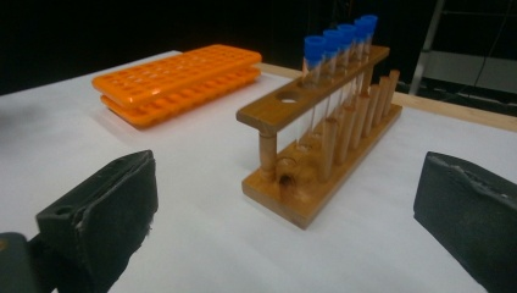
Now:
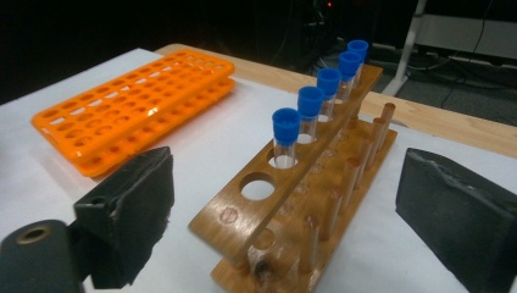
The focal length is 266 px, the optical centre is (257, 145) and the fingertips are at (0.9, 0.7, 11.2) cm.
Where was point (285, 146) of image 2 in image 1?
[313, 66]
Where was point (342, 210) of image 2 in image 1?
[352, 147]
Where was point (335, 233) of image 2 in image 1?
[347, 162]
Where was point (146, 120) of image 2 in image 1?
[188, 84]
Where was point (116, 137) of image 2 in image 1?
[163, 92]
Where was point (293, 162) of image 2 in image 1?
[315, 86]
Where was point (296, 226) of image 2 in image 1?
[314, 156]
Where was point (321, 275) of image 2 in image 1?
[335, 186]
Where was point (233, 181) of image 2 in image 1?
[270, 94]
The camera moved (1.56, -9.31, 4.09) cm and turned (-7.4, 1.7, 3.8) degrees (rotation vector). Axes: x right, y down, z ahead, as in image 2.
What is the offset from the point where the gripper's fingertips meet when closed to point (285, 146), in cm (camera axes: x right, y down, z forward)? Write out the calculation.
In image 1: (313, 66)
Lens distortion: small
Corrected for the turn = (313, 66) rotated by (7.4, -1.7, -3.8) degrees = (301, 24)
Disparity in y = 24 - 146 = -122 px
Pixels from centre = 24 - 145 = -121 px
Depth = (focal length * move down - pixels from centre * move ahead) / disparity = (266 * (-9.31) - (-121) * 4.09) / (-122) = (-2476.46 - (-494.89)) / (-122) = -1981.57 / (-122) = 16.2 cm
Right of the camera = (x - centre x) * depth / focal length = (285 - 257) * 16.2 / 266 = 1.7 cm
Down from the camera = (y - centre y) * depth / focal length = (146 - 145) * 16.2 / 266 = 0.1 cm
Offset = (right, down, depth) - fingertips = (1.7, 0.1, 16.2) - (0.9, 0.7, 11.2) = (0.8, -0.6, 5.0) cm
If I closed now, would that point be between the fingertips? no
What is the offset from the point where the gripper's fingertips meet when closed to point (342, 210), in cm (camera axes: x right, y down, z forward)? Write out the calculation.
In image 1: (352, 147)
Lens distortion: small
Corrected for the turn = (352, 147) rotated by (7.4, -1.7, -3.8) degrees = (343, 107)
Disparity in y = 107 - 210 = -103 px
Pixels from centre = 107 - 145 = -38 px
Depth = (focal length * move down - pixels from centre * move ahead) / disparity = (266 * (-9.31) - (-38) * 4.09) / (-103) = (-2476.46 - (-155.42)) / (-103) = -2321.04 / (-103) = 22.5 cm
Right of the camera = (x - centre x) * depth / focal length = (342 - 257) * 22.5 / 266 = 7.2 cm
Down from the camera = (y - centre y) * depth / focal length = (210 - 145) * 22.5 / 266 = 5.5 cm
Offset = (right, down, depth) - fingertips = (7.2, 5.5, 22.5) - (0.9, 0.7, 11.2) = (6.3, 4.8, 11.3) cm
If I closed now, would that point be between the fingertips? no
